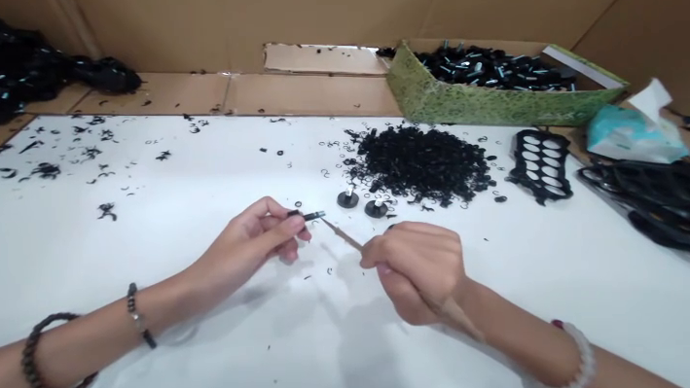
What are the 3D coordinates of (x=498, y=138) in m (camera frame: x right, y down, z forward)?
(0.248, -0.123, 0.521)

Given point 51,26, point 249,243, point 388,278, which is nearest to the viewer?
point 388,278

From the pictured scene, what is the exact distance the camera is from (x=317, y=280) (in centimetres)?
32.0

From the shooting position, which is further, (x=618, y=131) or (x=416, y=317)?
(x=618, y=131)

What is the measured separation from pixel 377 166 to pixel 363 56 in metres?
0.458

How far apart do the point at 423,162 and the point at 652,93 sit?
33.3cm

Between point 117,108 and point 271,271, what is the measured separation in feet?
1.342

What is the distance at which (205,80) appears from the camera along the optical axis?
1.662 feet

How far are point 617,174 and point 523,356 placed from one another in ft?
1.151

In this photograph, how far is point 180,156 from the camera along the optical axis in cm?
38.8

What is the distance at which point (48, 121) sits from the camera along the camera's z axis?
38.7 centimetres

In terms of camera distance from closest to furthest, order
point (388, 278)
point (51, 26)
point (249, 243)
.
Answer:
point (388, 278) < point (249, 243) < point (51, 26)

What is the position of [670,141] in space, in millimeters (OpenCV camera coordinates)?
(452, -104, 478)

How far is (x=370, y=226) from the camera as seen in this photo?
36.7cm

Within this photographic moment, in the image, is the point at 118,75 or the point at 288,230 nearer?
the point at 288,230

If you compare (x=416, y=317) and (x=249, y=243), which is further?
(x=249, y=243)

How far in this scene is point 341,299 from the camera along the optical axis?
0.315 meters

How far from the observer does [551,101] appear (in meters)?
0.469

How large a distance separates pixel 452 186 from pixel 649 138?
0.309 meters

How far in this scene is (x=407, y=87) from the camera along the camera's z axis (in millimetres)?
493

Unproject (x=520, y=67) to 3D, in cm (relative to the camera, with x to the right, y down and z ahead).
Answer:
(29.3, -27.8, 50.0)

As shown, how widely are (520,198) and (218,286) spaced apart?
0.376m

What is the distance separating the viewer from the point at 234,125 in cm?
44.4
